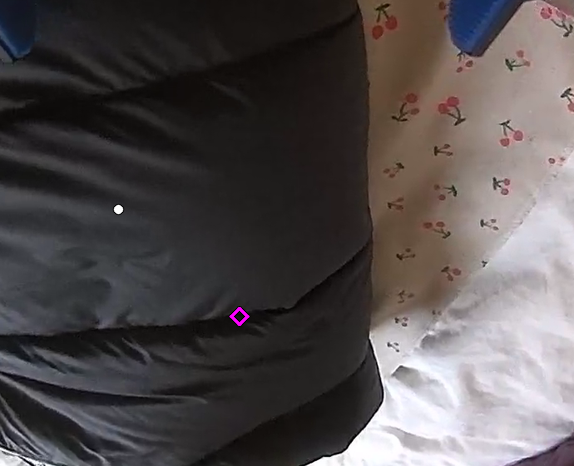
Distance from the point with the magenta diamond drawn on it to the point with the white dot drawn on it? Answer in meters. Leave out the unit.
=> 0.084
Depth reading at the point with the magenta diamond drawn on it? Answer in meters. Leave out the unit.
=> 0.218
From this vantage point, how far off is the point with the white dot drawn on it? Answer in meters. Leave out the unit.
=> 0.153
